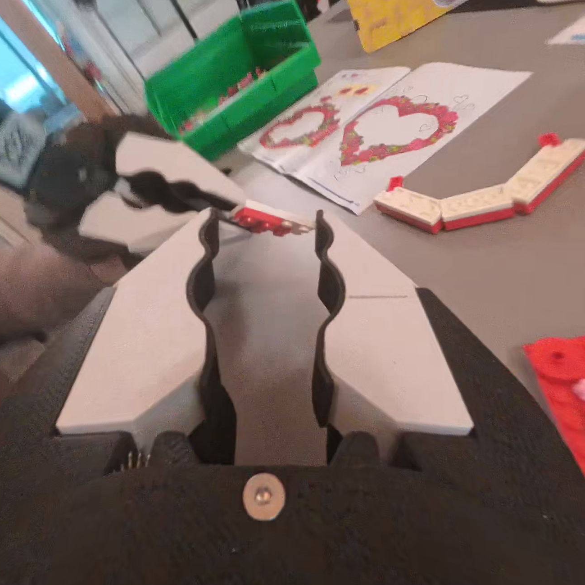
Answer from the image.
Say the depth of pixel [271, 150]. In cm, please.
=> 37.9 centimeters
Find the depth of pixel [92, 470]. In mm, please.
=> 59 millimeters
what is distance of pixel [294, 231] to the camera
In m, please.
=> 0.152 meters
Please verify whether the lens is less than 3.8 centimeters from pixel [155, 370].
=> No
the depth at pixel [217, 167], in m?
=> 0.433 meters
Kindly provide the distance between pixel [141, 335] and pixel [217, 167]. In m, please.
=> 0.396 meters
